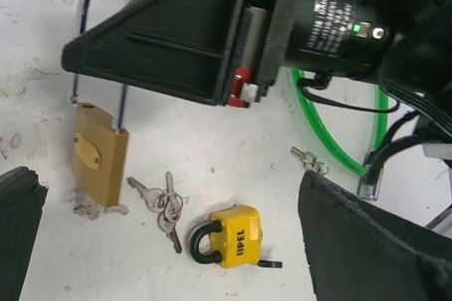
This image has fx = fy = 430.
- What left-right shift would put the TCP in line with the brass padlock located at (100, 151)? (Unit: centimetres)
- Left 4.2cm.
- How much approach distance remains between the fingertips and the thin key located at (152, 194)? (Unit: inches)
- 3.6in.
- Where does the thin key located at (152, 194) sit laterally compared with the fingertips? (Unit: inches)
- Left 0.7in.
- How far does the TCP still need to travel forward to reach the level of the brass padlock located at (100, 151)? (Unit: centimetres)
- 6.4cm.
